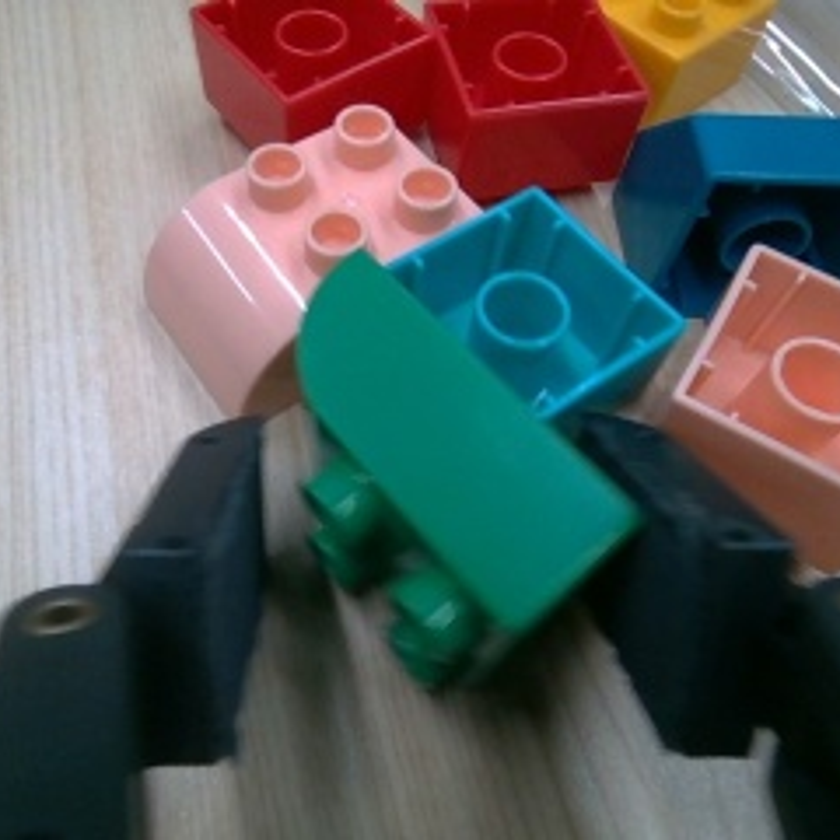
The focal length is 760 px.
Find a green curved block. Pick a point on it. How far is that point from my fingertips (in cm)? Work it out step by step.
Where the fingertips would meet: pixel (419, 464), depth ≈ 11.2 cm
Green curved block: pixel (470, 516), depth ≈ 8.1 cm
Forward = object depth − fingertip depth = 8.1 − 11.2 = -3.1 cm
Right of the fingertips ≈ 0.3 cm
Down from the fingertips ≈ 0.4 cm
Distance = √(forward² + right² + down²) = √((-3.1)² + 0.3² + 0.4²) = 3.1 cm
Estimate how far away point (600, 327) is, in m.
0.110
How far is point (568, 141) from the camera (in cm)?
13.0
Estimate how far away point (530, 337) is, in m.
0.111
